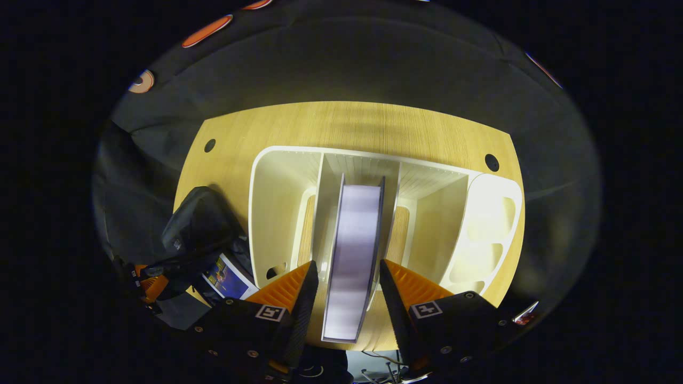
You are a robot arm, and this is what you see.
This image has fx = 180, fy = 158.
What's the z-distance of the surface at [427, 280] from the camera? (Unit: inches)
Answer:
Depth: 3.9 inches.
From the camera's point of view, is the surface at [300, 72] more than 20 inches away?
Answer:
no
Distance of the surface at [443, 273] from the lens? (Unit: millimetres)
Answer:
Roughly 156 millimetres.
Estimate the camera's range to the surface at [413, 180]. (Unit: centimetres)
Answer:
19.9 centimetres or so.
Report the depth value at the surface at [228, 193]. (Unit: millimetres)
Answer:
374 millimetres, roughly.
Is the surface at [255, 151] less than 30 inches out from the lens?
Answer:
yes
